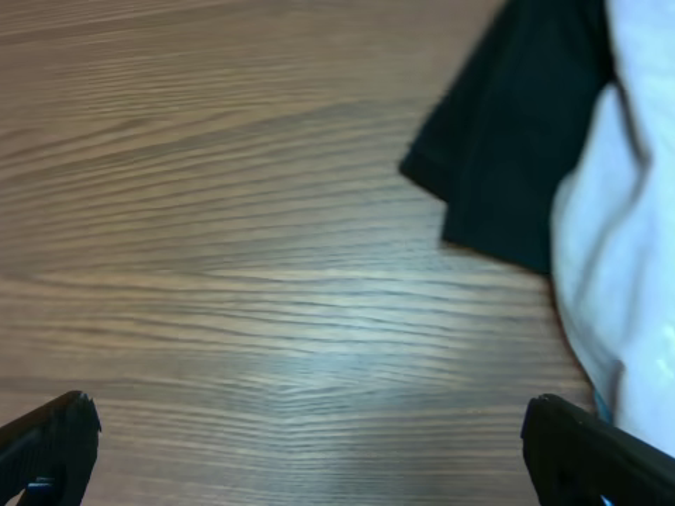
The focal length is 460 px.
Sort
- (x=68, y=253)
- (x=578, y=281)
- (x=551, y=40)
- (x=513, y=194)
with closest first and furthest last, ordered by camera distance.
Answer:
1. (x=578, y=281)
2. (x=513, y=194)
3. (x=551, y=40)
4. (x=68, y=253)

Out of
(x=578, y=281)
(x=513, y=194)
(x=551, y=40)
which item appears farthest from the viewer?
(x=551, y=40)

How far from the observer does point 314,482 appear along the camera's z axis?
26.7cm

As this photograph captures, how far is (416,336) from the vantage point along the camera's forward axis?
0.280 meters

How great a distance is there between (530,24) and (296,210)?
0.192 meters

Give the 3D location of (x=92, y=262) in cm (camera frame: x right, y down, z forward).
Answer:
(-17.6, 0.7, 31.6)

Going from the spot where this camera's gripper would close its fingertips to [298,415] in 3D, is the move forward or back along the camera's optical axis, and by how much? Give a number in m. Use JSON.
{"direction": "forward", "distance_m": 0.182}

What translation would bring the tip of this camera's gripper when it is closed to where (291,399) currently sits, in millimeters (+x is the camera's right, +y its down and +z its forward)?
(-22, 56, 184)

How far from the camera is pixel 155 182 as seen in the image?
325 mm

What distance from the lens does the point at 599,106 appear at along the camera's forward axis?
0.251m

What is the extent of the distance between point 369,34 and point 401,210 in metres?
0.136

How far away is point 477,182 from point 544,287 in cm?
7.4

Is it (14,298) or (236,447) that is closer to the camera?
(236,447)

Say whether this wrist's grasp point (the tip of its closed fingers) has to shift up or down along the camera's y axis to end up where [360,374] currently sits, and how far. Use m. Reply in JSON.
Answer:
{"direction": "down", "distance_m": 0.039}

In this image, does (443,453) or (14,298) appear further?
(14,298)

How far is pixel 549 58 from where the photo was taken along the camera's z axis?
0.964ft

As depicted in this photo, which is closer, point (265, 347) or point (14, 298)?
point (265, 347)

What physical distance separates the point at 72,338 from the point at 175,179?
0.433ft

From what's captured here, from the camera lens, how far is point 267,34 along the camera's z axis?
342 mm

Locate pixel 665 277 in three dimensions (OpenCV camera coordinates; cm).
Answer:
(15.3, 1.1, 22.1)

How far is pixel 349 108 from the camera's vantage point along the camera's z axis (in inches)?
12.59

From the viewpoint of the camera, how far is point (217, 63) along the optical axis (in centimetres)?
34.2

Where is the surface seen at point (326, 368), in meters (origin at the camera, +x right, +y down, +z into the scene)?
(-0.007, 0.071, 0.281)

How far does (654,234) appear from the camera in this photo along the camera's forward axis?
0.222m

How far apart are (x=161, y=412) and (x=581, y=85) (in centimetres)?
33.2

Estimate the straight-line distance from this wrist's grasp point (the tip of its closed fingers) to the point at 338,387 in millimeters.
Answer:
189

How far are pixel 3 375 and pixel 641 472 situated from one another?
369mm
